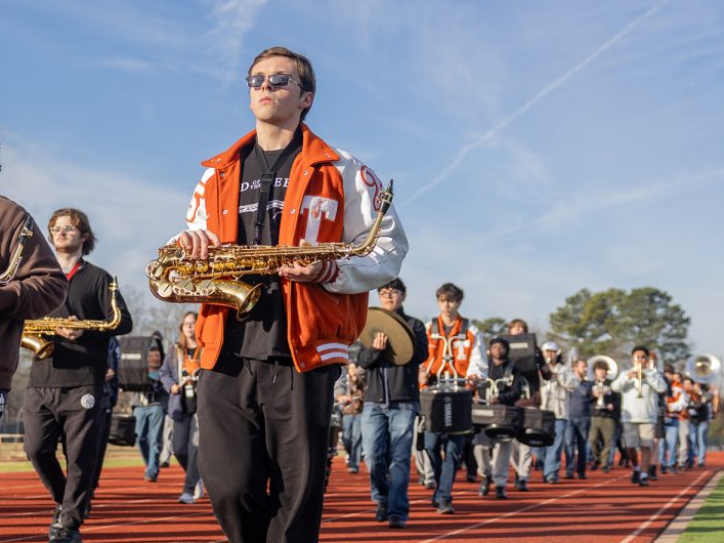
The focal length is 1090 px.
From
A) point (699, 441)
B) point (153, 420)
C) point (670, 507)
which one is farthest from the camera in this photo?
point (699, 441)

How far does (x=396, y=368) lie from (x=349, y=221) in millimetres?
5632

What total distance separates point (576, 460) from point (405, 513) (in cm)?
1089

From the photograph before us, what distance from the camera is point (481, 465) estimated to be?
1422cm

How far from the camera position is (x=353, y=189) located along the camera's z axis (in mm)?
4494

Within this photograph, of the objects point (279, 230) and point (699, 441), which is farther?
point (699, 441)

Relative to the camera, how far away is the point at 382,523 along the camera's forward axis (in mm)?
10275

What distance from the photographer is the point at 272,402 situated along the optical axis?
417 centimetres

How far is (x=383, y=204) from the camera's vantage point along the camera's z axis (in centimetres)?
431

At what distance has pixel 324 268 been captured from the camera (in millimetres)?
4131

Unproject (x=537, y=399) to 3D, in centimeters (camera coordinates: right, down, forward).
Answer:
(256, 186, 1581)

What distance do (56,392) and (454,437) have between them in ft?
17.5

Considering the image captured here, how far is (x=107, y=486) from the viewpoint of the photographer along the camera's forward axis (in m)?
15.8

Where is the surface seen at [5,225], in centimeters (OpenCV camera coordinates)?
(-166, -21, 513)

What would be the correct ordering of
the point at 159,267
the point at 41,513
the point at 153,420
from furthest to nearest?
the point at 153,420, the point at 41,513, the point at 159,267

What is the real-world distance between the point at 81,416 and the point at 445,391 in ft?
14.0

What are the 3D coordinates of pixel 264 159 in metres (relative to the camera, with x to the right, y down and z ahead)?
(-0.40, -0.46, 4.54)

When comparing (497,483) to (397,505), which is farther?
(497,483)

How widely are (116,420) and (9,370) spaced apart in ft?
27.8

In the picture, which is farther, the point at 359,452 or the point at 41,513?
the point at 359,452

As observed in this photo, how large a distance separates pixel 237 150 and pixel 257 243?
444 mm

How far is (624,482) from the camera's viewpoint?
18663 millimetres

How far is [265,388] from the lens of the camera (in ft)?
13.7
